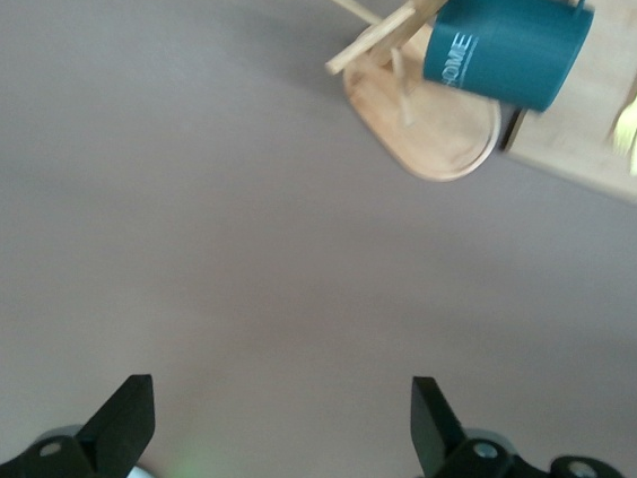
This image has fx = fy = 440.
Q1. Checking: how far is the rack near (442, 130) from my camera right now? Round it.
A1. roughly 55 cm

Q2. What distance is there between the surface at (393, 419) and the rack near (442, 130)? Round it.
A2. roughly 42 cm

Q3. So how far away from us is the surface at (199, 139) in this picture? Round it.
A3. roughly 56 cm

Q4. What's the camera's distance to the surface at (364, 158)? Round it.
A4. roughly 57 cm

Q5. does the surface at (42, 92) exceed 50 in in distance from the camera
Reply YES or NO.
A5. NO

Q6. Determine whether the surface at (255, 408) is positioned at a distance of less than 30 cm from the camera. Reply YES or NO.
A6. NO

